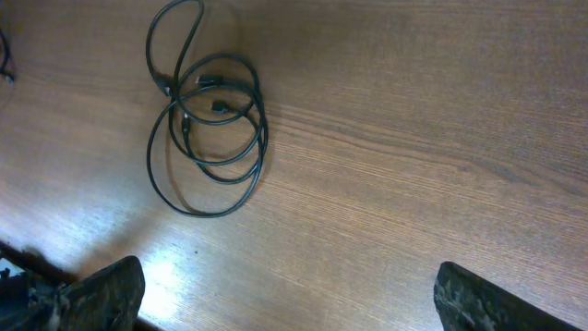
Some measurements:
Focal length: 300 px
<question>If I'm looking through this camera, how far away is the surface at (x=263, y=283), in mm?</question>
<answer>The camera is 378 mm from the surface at (x=263, y=283).</answer>
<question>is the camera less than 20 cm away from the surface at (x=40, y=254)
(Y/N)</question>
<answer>N</answer>
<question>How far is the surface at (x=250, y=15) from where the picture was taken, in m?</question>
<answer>It's 0.43 m away.</answer>
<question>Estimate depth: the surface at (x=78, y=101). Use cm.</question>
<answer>Depth: 54 cm.</answer>
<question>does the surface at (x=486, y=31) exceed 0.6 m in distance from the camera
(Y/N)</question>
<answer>N</answer>
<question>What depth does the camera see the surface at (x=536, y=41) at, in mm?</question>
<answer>Roughly 307 mm.</answer>
